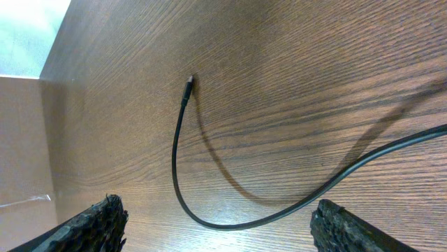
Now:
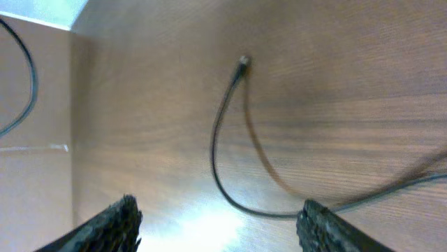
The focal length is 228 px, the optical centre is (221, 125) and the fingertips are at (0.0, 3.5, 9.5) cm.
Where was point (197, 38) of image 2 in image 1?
[149, 65]
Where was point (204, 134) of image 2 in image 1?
[169, 157]
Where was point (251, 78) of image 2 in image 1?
[200, 94]
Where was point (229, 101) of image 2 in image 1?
[185, 119]
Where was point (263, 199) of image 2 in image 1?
[230, 211]
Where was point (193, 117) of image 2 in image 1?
[157, 142]
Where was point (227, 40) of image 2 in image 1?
[174, 62]
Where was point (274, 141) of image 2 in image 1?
[229, 151]
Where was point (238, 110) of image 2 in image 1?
[194, 126]
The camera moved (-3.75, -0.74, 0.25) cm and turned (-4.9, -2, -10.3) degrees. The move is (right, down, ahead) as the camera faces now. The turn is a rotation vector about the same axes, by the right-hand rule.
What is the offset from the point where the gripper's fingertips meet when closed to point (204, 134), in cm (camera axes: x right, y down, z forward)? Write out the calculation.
Match in image 1: (169, 157)
Lens distortion: small
Corrected for the turn = (169, 157) rotated by (4.9, 2, 10.3) degrees = (175, 128)
Shift in x = 175 - 204 = -29 px
Pixels from centre = 175 - 221 = -46 px
Depth = (focal length × move right - pixels from centre × move ahead) / shift = (228 × (-3.75) - (-46) × 0.25) / (-29) = (-855 - (-11.5)) / (-29) = -843.5 / (-29) = 29.1 cm
Right of the camera = (x - centre x) × depth / focal length = (204 - 221) × 29.1 / 228 = -2.2 cm
Down from the camera = (y - centre y) × depth / focal length = (134 - 125) × 29.1 / 228 = 1.1 cm
Offset = (right, down, depth) - fingertips = (-2.2, 1.1, 29.1) - (0.0, 3.5, 9.5) = (-2.2, -2.4, 19.6) cm
Would closing now pinch that exact spot? no
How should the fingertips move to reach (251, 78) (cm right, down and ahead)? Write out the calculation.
Match in image 1: (200, 94)
Lens distortion: small
Corrected for the turn = (200, 94) rotated by (4.9, 2, 10.3) degrees = (215, 71)
Shift in x = 215 - 251 = -36 px
Pixels from centre = 215 - 221 = -6 px
Depth = (focal length × move right - pixels from centre × move ahead) / shift = (228 × (-3.75) - (-6) × 0.25) / (-36) = (-855 - (-1.5)) / (-36) = -853.5 / (-36) = 23.7 cm
Right of the camera = (x - centre x) × depth / focal length = (251 - 221) × 23.7 / 228 = 3.1 cm
Down from the camera = (y - centre y) × depth / focal length = (78 - 125) × 23.7 / 228 = -4.9 cm
Offset = (right, down, depth) - fingertips = (3.1, -4.9, 23.7) - (0.0, 3.5, 9.5) = (3.1, -8.4, 14.2) cm
Would closing now pinch that exact spot? no
